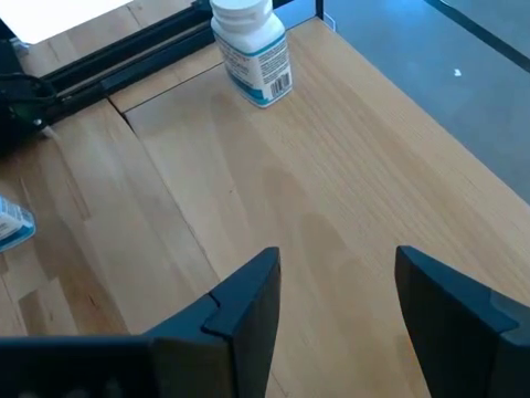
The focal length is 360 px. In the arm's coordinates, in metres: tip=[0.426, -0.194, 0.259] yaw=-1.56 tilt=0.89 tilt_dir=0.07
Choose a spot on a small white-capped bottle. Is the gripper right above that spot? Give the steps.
Small white-capped bottle: pixel (247, 27)
Spot straight below the gripper: (342, 330)
Error right in the picture ≈ -0.055 m
Error up in the picture ≈ 0.181 m
Picture right, in the arm's axes = (cos(yaw), sin(yaw)) = (cos(-1.56), sin(-1.56)) = (0.011, -1.000)
Picture up, in the arm's axes = (-sin(yaw), cos(yaw)) = (1.000, 0.011)
Move = error right × picture right + error up × picture up = -0.055 × (0.011, -1.000) + 0.181 × (1.000, 0.011) = (0.180, 0.057) m
Target = tip + move = (0.426, -0.194) + (0.180, 0.057) = (0.606, -0.137) m
Length of the move = √(0.180² + 0.057²) = 0.189 m
Lined up (within 0.02 m)? 0.189 ≥ 0.02, so no
